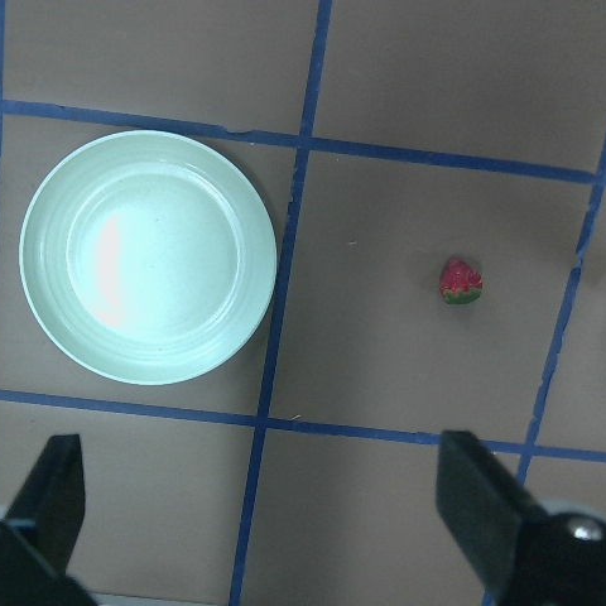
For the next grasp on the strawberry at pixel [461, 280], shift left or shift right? The strawberry at pixel [461, 280] is positioned to the gripper's right.
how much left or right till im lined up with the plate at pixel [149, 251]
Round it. Measured left/right from the fingertips, the plate at pixel [149, 251] sits 7 centimetres to the left.
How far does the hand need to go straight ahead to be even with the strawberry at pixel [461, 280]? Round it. The approach-axis offset between the TCP and the strawberry at pixel [461, 280] is 31 centimetres.
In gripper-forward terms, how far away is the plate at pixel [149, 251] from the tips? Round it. The plate at pixel [149, 251] lies ahead of the gripper tips, along the gripper axis, by 32 centimetres.
